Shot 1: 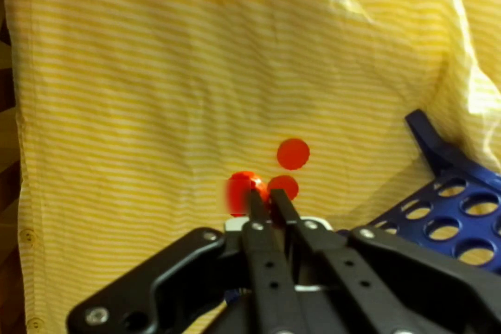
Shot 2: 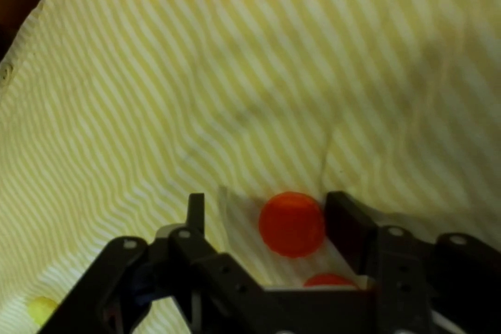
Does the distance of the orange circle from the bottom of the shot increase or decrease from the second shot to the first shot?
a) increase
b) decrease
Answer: a) increase
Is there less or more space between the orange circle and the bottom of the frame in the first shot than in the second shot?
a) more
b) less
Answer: a) more
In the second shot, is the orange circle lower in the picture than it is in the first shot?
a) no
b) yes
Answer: b) yes
